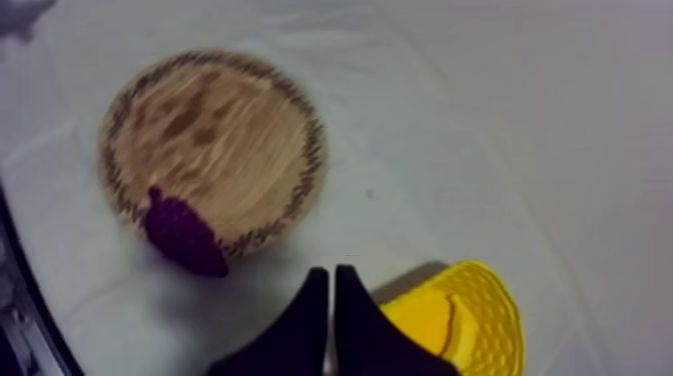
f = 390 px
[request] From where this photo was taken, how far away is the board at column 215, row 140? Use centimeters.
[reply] 47.6 cm
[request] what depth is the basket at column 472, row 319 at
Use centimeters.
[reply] 46.9 cm
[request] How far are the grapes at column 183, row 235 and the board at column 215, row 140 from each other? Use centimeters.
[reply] 14.6 cm
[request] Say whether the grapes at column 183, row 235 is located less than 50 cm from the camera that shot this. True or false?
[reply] true
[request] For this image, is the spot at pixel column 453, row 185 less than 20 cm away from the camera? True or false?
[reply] false
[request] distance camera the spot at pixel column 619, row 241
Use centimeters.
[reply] 56.8 cm
